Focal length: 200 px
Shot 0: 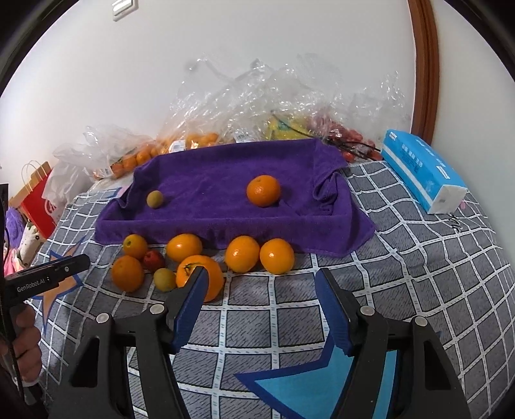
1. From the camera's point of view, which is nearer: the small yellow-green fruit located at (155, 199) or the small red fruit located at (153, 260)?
The small red fruit
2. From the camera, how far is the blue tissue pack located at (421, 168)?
20.5 centimetres
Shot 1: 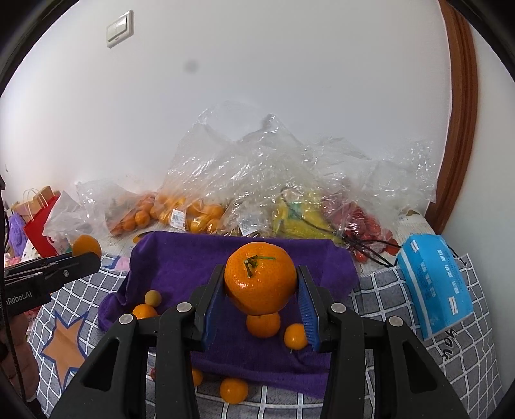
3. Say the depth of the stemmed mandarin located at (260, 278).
9.6 centimetres
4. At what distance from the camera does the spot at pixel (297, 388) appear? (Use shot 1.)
15.6 centimetres
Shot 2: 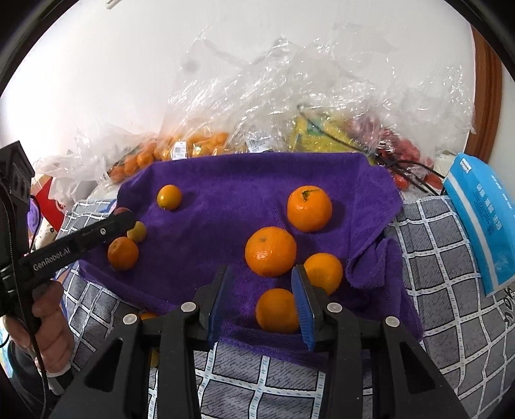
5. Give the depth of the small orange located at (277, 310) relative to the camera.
11.7 centimetres
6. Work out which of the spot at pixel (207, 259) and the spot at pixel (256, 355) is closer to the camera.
The spot at pixel (256, 355)
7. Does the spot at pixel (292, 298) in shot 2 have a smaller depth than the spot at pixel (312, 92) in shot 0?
Yes
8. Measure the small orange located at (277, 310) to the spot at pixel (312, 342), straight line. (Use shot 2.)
5.7 centimetres
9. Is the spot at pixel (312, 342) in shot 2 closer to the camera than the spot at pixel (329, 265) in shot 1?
Yes
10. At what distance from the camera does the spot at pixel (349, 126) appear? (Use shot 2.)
22.0 centimetres
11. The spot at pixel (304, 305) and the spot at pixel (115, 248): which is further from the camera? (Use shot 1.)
The spot at pixel (115, 248)
